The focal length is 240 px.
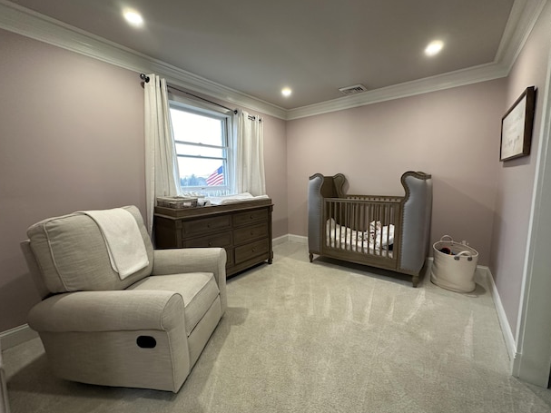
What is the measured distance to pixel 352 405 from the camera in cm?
121

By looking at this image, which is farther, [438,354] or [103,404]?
[438,354]

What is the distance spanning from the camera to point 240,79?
284cm

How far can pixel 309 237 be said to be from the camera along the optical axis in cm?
323

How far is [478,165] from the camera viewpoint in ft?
8.65

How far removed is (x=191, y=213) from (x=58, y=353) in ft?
4.32

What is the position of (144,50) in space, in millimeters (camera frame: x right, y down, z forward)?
(-1191, -1424, 2233)

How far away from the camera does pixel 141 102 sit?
238cm

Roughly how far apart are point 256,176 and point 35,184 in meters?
2.31

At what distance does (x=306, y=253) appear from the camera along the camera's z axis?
367 centimetres

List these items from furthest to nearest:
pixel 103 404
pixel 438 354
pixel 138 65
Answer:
pixel 138 65, pixel 438 354, pixel 103 404

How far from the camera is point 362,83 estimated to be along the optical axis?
2959 millimetres

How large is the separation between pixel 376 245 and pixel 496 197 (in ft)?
4.39

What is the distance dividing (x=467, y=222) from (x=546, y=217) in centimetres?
178

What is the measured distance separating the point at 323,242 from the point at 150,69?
271 centimetres

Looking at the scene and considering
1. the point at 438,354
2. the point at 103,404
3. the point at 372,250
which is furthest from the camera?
the point at 372,250

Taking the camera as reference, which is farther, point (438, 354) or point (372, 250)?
point (372, 250)

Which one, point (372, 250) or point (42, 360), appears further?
point (372, 250)

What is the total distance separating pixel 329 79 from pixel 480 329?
280 centimetres

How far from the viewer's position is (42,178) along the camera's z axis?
186 cm

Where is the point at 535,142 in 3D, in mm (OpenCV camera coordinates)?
(1525, -377, 1379)

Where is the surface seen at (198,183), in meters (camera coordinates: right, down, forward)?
(-0.98, -0.29, 3.09)

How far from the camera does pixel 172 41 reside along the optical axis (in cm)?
207
